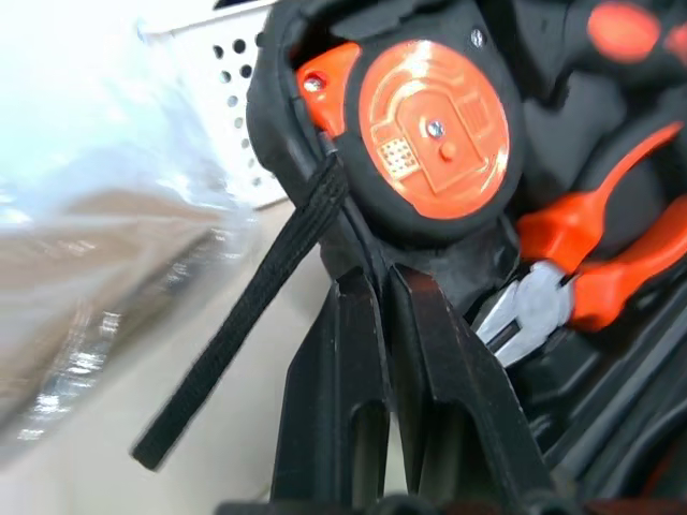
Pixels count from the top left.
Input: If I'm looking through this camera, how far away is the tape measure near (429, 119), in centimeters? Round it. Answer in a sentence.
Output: In camera coordinates, the tape measure near (429, 119) has a depth of 11 centimeters.
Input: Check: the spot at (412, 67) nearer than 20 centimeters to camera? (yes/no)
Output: Yes
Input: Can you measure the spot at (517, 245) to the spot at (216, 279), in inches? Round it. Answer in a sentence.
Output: The actual distance between the spot at (517, 245) and the spot at (216, 279) is close to 7 inches.
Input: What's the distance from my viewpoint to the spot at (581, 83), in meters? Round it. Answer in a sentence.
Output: The spot at (581, 83) has a depth from the camera of 0.13 meters.
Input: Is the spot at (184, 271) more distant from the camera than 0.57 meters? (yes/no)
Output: No
